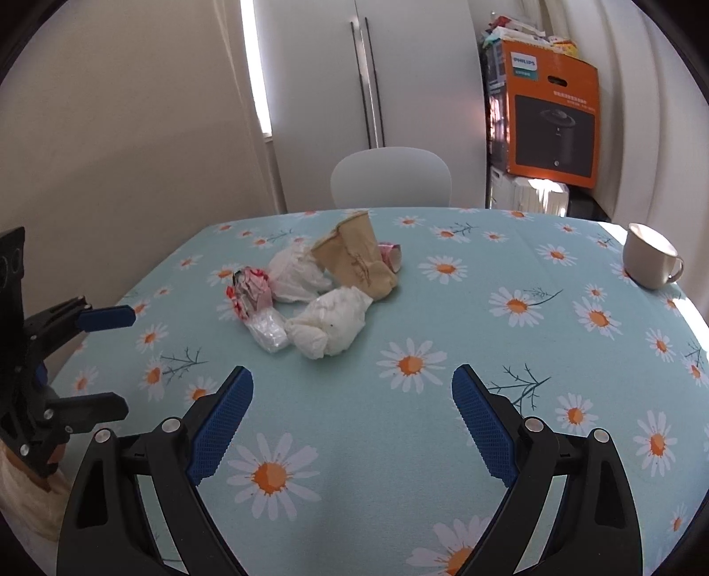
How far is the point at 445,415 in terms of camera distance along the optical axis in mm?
168

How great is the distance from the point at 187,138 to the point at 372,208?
1.608 ft

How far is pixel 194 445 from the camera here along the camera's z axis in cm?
6.3

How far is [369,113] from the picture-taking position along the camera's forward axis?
991 millimetres

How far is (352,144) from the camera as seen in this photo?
3.623 feet

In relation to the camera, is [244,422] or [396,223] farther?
[396,223]

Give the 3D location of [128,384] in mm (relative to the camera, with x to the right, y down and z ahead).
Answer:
(-243, 98, 217)

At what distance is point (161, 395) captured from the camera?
0.20 metres

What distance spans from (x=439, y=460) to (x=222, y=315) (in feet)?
0.89

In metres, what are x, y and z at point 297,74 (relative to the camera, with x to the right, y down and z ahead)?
(-0.229, -1.004, 0.922)

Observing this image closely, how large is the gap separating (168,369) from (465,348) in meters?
0.29

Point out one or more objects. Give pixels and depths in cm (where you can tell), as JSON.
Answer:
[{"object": "beige mug", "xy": [650, 257]}, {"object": "daisy tablecloth", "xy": [443, 337], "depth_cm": 22.6}, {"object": "white chair", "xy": [391, 177], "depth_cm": 81.5}]

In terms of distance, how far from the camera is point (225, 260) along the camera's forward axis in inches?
16.59

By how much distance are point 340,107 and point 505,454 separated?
129.1 centimetres

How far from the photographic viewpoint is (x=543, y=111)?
60.5 centimetres

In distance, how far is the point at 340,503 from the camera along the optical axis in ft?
0.42

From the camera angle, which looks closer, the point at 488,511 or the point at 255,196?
the point at 488,511

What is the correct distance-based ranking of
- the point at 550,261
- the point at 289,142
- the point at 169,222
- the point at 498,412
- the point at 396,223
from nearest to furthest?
the point at 498,412 → the point at 550,261 → the point at 396,223 → the point at 169,222 → the point at 289,142
